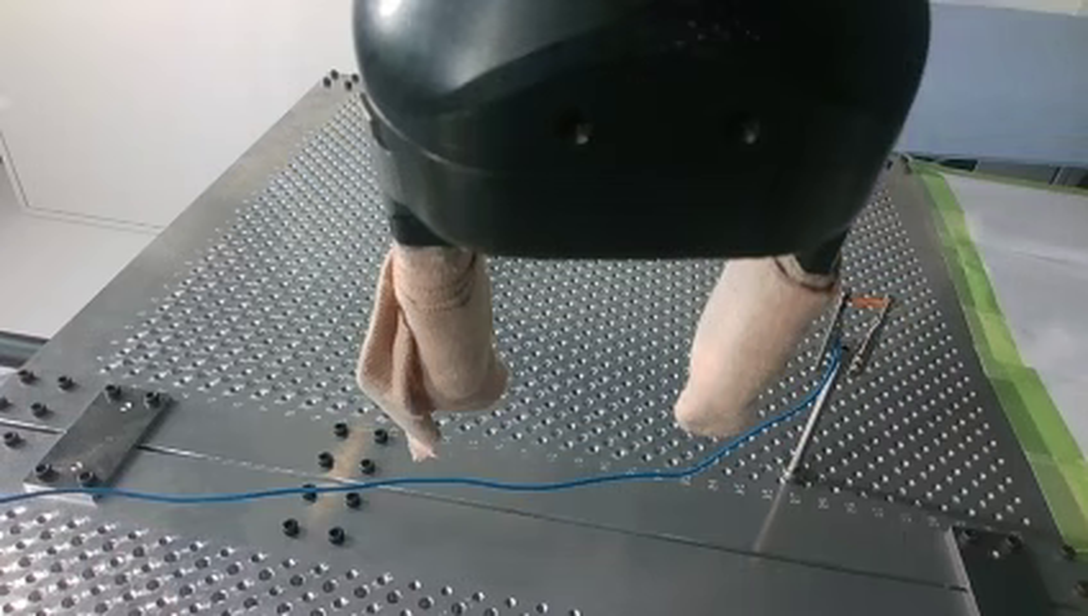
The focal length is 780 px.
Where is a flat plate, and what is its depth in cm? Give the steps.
Position in the image: (96, 435)
Edges: (62, 485), (145, 391)
Apparent size = sqrt((145 - 62)**2 + (485 - 391)**2) = 125 px
True size ~ 9.1 cm
Distance from the camera = focal length * true size / apparent size = 780 * 9.1 / 125 = 56.8 cm
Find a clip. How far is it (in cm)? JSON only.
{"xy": [876, 324], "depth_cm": 49.9}
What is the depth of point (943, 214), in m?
0.949
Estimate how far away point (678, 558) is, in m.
0.518
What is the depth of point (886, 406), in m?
0.659
